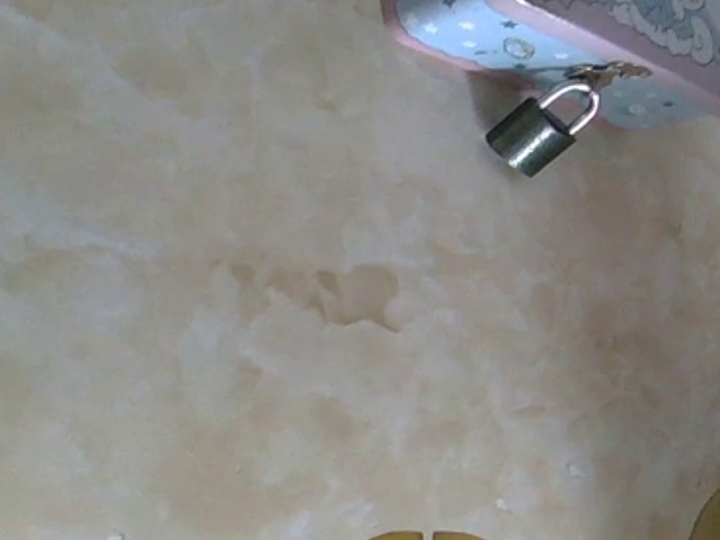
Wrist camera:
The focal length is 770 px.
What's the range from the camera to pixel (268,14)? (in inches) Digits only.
11.7

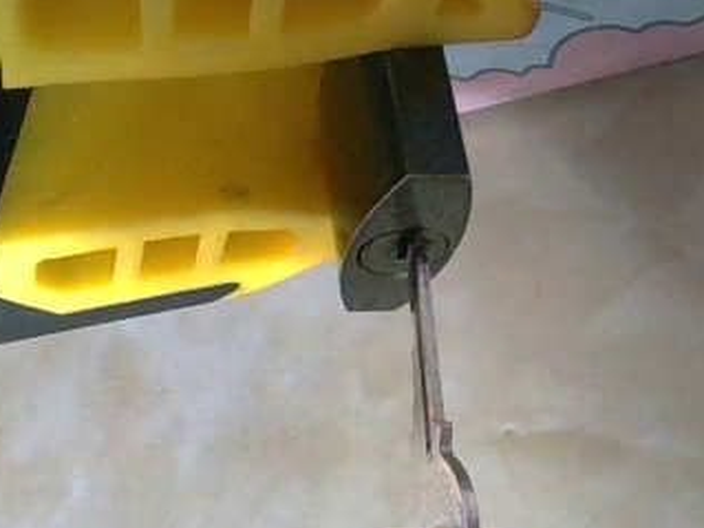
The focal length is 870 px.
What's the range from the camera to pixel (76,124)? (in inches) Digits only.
4.0

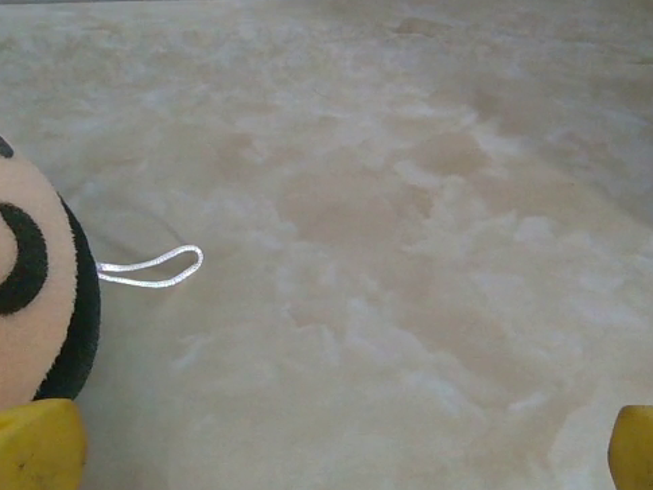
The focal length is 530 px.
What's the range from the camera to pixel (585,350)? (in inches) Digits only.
7.5

